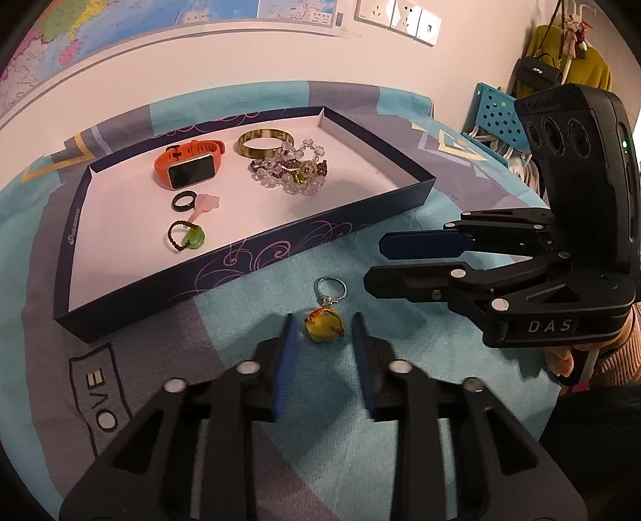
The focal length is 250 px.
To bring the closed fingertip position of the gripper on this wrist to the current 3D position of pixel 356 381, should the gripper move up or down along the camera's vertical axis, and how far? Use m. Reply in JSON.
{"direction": "down", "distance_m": 0.029}

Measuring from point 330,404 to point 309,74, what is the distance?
1.499ft

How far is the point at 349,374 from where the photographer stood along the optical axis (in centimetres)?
11.8

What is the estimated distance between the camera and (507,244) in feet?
0.422

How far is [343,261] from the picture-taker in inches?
6.48

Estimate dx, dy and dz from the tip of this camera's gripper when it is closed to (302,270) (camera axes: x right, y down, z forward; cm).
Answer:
(-1.2, -2.7, 2.4)

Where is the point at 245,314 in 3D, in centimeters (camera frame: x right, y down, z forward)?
(-4.3, 3.1, 13.0)

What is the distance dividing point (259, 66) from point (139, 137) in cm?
20.9

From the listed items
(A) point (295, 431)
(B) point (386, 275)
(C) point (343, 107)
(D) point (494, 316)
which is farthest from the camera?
(C) point (343, 107)

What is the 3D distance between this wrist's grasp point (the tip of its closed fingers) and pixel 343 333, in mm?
14

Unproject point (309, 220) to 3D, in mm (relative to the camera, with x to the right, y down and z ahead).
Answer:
(-8, -22, 140)

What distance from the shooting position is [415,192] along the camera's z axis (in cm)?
19.2

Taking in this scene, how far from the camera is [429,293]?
0.352ft

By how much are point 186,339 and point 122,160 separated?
0.692ft

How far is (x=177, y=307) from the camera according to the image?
0.123 metres

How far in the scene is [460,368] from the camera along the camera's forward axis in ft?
0.409

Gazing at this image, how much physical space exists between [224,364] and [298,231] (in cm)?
8.5

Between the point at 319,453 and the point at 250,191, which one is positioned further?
the point at 250,191

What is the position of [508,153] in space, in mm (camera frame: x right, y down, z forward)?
(643, -364, 616)

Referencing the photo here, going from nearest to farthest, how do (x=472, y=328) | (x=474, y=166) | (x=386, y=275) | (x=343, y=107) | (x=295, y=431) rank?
(x=295, y=431) → (x=386, y=275) → (x=472, y=328) → (x=474, y=166) → (x=343, y=107)

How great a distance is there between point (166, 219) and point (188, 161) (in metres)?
0.052

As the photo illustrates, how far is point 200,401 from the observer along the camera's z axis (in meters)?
0.064

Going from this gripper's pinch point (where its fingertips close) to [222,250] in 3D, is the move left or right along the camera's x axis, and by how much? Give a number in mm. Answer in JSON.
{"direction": "left", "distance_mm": 50}

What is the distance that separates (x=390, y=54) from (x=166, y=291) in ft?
1.850

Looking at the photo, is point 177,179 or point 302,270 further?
point 177,179

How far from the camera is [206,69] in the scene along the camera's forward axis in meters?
0.246

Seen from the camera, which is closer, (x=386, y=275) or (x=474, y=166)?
(x=386, y=275)
